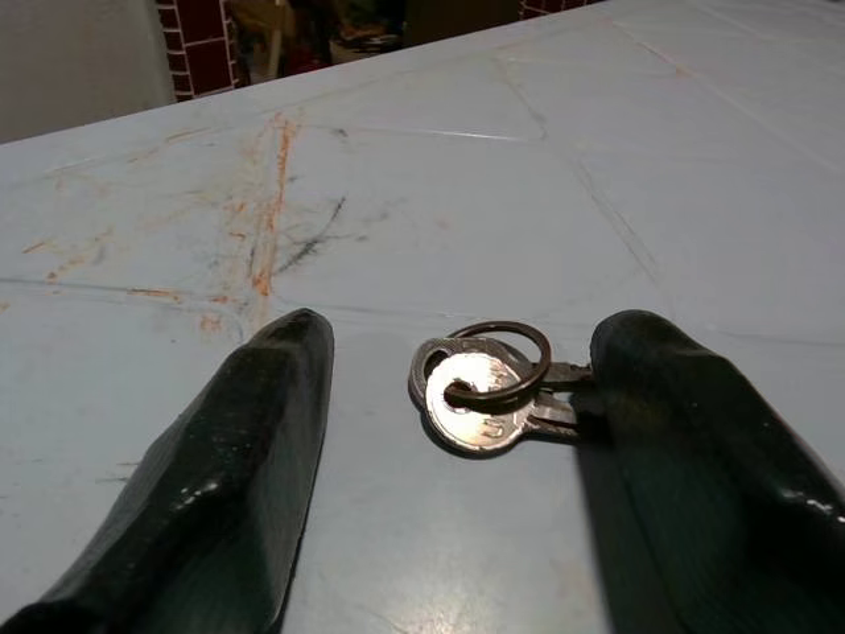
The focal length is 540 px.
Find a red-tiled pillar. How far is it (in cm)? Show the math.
Pixel: (194, 25)
Endpoints: (167, 51), (232, 37)
Span in the image = √((232 - 167)² + (51 - 37)²) = 66 px
True span ≈ 6.9 cm
Depth = focal length × true span / span in the image = 540 × 6.9 / 66 = 56.5 cm
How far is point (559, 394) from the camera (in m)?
0.116
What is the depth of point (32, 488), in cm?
9.3
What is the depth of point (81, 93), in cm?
50.8
